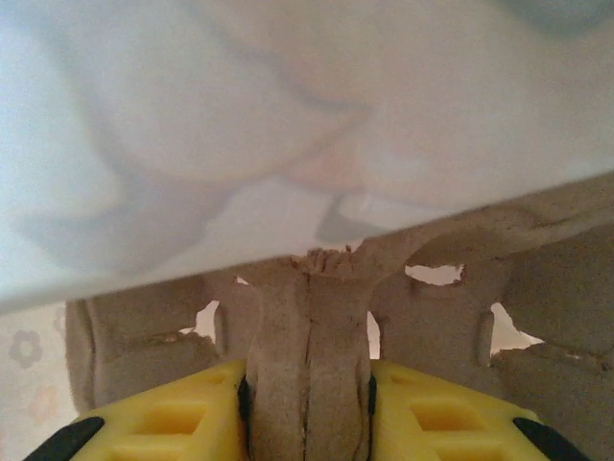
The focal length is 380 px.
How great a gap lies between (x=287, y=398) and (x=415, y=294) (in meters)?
0.061

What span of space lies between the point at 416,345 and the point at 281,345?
0.204ft

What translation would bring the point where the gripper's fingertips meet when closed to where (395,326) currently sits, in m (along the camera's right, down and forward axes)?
(0.027, -0.006, 0.026)

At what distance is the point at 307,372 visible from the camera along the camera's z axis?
0.073 meters

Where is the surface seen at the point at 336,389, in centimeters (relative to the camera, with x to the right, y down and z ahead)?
(0.6, 3.0, 7.3)

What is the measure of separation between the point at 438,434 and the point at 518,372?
76mm

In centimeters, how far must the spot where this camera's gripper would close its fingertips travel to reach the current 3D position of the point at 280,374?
2.2

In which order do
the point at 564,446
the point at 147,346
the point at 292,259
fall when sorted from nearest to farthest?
the point at 564,446 → the point at 292,259 → the point at 147,346

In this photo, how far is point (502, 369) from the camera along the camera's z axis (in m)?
0.121

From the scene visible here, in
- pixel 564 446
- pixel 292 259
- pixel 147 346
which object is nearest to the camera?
pixel 564 446

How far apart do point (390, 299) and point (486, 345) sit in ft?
0.115

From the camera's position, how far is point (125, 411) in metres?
0.066

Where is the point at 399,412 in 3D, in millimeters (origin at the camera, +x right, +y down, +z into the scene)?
(16, 31, 65)

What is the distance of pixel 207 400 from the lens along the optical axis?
0.228ft

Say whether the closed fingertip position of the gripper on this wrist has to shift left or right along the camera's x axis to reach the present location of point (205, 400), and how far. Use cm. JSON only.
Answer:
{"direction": "left", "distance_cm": 1.9}

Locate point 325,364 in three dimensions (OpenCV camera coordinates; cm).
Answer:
(0.4, 2.5, 7.4)

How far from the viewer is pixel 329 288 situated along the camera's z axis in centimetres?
7.7

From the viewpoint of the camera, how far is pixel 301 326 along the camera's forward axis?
2.94 inches

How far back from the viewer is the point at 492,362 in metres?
0.123

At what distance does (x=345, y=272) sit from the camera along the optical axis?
0.074 meters

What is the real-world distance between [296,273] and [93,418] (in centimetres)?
4.3

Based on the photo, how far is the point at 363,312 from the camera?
79 millimetres

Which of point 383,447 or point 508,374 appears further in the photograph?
point 508,374

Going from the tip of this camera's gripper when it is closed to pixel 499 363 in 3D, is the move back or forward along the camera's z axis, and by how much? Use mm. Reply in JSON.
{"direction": "forward", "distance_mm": 29}

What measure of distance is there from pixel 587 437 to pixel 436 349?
0.045 m

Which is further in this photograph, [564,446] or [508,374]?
[508,374]

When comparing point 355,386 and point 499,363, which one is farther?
point 499,363
